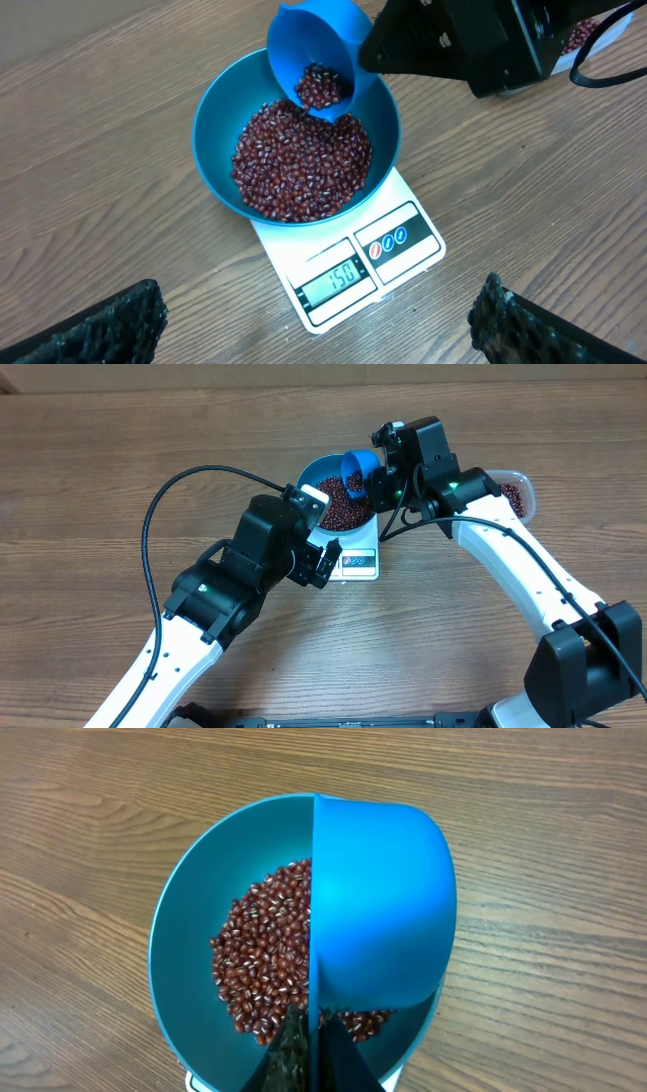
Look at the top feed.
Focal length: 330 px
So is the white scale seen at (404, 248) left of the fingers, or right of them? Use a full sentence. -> To center on the white scale seen at (404, 248), the arm must translate right.
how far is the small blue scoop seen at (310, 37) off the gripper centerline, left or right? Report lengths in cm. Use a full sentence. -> The arm's lateral step to align the jaws with the small blue scoop seen at (310, 37) is 1.1 cm to the left.
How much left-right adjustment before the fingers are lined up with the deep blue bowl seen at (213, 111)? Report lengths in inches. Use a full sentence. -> The side offset from the fingertips to the deep blue bowl seen at (213, 111) works out to 3.8 in to the left.
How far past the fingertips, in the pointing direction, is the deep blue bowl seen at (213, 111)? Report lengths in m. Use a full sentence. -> Projected onto the approach axis, the distance from the fingertips to the deep blue bowl seen at (213, 111) comes to 0.213 m.
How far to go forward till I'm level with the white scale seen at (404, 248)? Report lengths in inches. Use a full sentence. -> Along the gripper's pointing direction, the white scale seen at (404, 248) lies ahead of the fingertips by 7.2 in.
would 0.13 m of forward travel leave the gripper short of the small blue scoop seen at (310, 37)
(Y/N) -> Y
